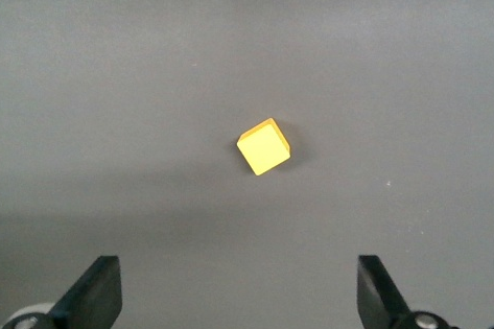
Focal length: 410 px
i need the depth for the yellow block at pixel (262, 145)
51.3 cm
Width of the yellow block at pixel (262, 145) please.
5.4 cm
